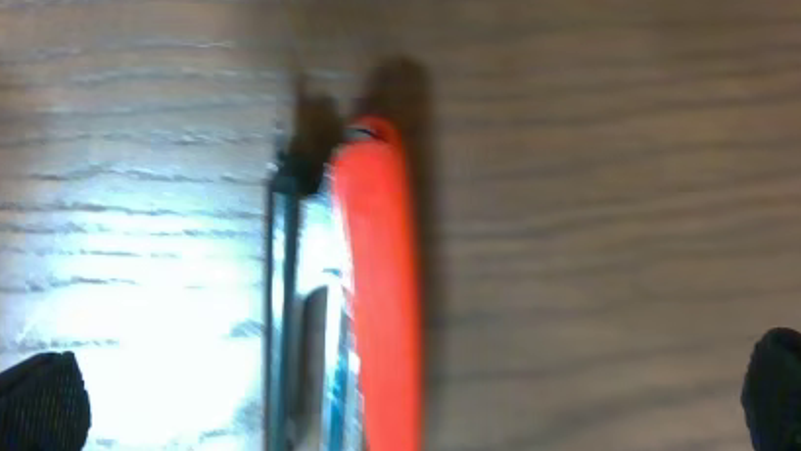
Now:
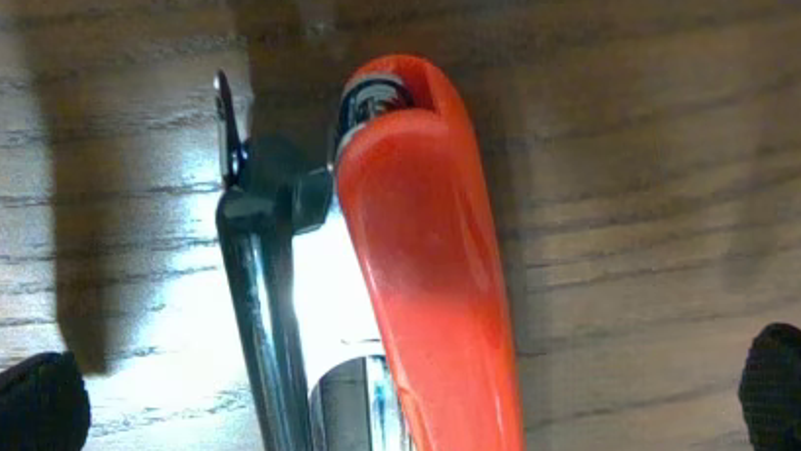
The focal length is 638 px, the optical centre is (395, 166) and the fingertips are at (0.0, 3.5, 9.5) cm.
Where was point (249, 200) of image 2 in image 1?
[283, 177]
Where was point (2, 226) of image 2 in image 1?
[131, 190]
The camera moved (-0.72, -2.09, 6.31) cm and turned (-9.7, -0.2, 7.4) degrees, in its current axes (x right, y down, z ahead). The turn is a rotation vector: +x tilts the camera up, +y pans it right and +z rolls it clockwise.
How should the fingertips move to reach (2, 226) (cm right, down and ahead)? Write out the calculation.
Match in image 1: (131, 190)
Lens distortion: small
Without the rotation = (131, 190) rotated by (9.7, 0.2, -7.4) degrees = (131, 116)
Shift in x = 131 - 2 = 129 px
Pixels from centre = 131 - 395 = -264 px
Depth = (focal length · move right - pixels from centre · move ahead) / shift = (638 · (-0.72) - (-264) · 6.31) / 129 = (-459.36 - (-1665.84)) / 129 = 1206.48 / 129 = 9.4 cm
Right of the camera = (x - centre x) · depth / focal length = (2 - 395) · 9.4 / 638 = -5.8 cm
Down from the camera = (y - centre y) · depth / focal length = (226 - 166) · 9.4 / 638 = 0.9 cm
From the fingertips = (right, down, depth) - fingertips = (-5.8, 0.9, 9.4) - (0.0, 3.5, 9.5) = (-5.8, -2.6, -0.1) cm
Would the fingertips close on that exact spot? no
